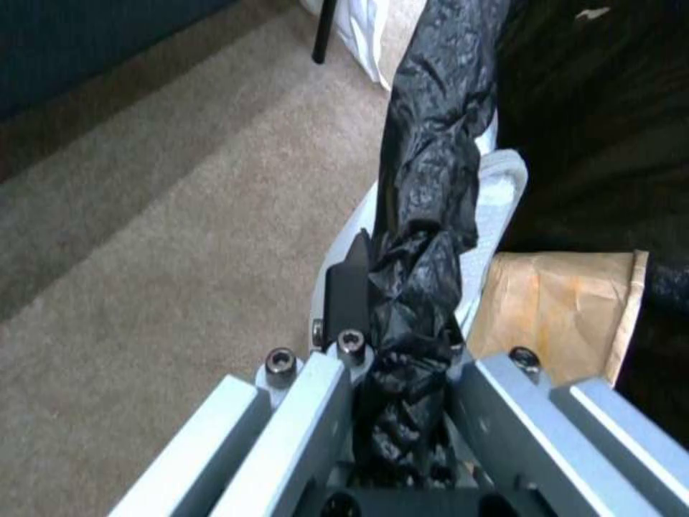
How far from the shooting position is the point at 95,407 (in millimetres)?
358

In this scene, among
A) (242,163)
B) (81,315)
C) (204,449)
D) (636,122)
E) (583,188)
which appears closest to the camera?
(204,449)

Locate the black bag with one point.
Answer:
[430, 164]

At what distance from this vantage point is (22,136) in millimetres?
445

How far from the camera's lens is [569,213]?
221 millimetres

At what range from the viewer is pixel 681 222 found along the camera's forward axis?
0.179 metres

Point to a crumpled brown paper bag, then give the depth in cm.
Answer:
[560,309], 18.9 cm

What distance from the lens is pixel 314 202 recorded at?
551mm

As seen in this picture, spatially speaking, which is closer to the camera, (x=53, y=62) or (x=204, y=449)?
(x=204, y=449)

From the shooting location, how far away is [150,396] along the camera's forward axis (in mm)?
378

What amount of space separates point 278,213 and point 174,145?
0.169 meters

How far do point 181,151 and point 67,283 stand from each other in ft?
0.647

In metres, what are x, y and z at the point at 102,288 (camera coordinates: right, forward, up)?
(-0.279, 0.405, -0.026)

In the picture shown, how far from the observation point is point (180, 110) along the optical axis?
54.1 cm

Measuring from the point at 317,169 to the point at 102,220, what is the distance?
306 mm

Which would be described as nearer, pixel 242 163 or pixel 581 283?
pixel 581 283

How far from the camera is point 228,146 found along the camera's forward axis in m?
0.542

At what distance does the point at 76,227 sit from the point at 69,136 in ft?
0.372

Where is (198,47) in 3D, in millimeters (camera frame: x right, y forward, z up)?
(-250, 605, 274)
